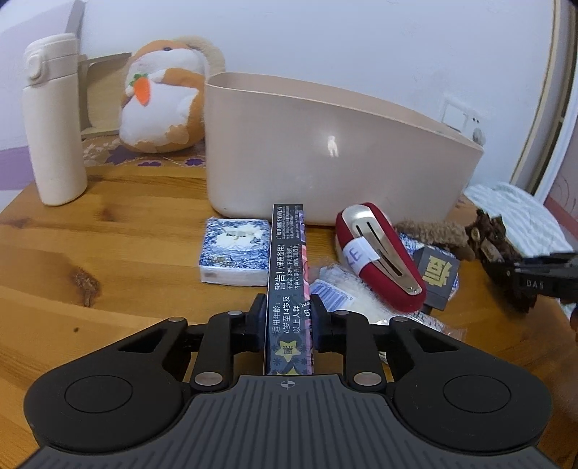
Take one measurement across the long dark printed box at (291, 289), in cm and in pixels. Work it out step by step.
True size ≈ 2.1 cm
Endpoints: (267, 290), (309, 289)
Size in the image = √((309 - 267)² + (290 - 289)²) = 42 px
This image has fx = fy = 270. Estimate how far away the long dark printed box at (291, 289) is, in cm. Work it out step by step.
Depth = focal length · true size / size in the image = 270 · 2.1 / 42 = 13.5 cm
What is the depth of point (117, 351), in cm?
6.4
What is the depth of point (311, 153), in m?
0.196
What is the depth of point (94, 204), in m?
0.227
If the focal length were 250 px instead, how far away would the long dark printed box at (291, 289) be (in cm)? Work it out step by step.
Depth = focal length · true size / size in the image = 250 · 2.1 / 42 = 12.5 cm
